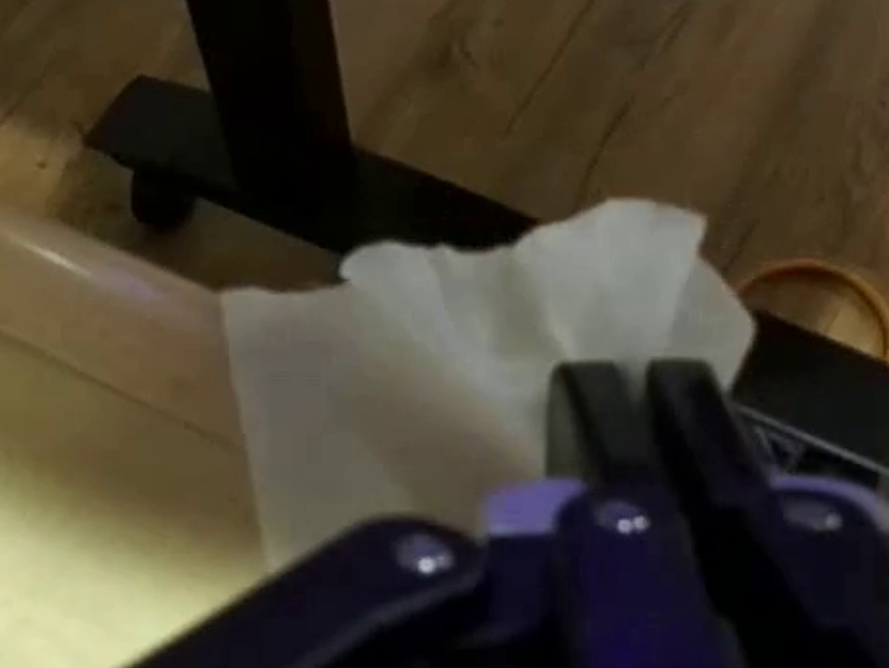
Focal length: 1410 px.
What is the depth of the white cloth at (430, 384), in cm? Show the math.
Physical size ~ 6.7 cm
Endpoints: (239, 423), (753, 321)
Size in pixels = sqrt((753 - 239)**2 + (423 - 321)**2) = 524 px
Distance from the camera = focal length * physical size / size in pixels = 1410 * 6.7 / 524 = 18.0 cm
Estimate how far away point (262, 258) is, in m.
1.115
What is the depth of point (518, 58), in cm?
122.9
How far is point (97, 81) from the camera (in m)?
1.246
